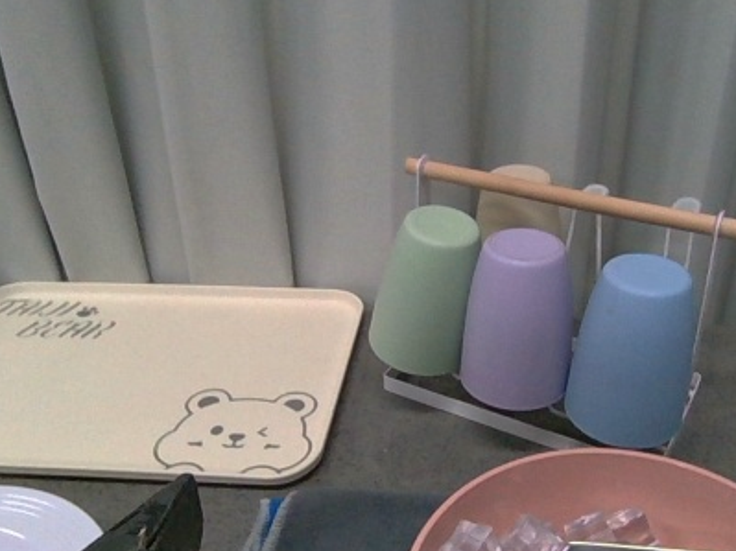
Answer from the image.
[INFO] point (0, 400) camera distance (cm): 61.4
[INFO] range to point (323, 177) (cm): 68.8
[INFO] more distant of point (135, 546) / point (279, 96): point (279, 96)
